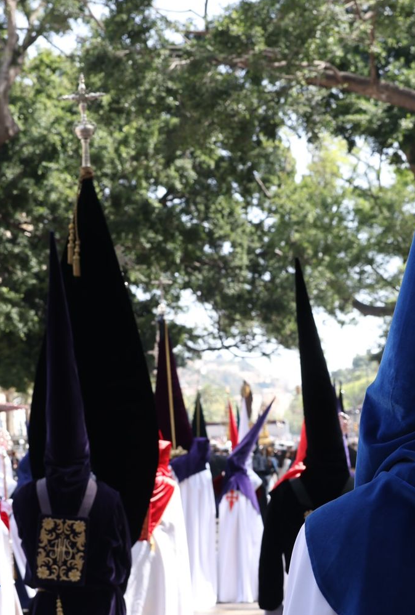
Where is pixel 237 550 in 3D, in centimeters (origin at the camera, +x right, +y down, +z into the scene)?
(35, 279, 1442)

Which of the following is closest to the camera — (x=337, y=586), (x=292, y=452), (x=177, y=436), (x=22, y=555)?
(x=337, y=586)

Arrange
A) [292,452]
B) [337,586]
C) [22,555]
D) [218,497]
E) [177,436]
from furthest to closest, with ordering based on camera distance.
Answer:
[292,452]
[218,497]
[177,436]
[22,555]
[337,586]

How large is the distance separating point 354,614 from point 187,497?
1182cm

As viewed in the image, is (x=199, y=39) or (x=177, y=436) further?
(x=199, y=39)

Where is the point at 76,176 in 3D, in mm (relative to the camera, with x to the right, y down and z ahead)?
(-2873, -2867, 28189)

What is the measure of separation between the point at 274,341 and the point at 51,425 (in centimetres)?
2370

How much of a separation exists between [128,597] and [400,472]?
24.7ft

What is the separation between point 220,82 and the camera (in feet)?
59.6

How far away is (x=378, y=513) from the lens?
251 centimetres

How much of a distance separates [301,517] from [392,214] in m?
22.0

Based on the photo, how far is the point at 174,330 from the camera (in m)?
28.1

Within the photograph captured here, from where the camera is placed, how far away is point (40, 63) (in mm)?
29878

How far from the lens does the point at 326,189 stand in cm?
2918

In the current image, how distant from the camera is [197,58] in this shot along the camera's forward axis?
18353 mm

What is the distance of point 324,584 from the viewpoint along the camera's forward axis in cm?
252

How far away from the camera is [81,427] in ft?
19.5

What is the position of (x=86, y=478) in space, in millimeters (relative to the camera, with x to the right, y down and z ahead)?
(-583, 821, 6081)

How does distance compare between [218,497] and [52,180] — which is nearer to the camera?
[218,497]

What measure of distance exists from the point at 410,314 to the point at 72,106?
86.6 feet

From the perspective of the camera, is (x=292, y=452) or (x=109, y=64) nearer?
(x=109, y=64)

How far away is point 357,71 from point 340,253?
24.4 ft

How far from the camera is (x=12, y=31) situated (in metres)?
26.5
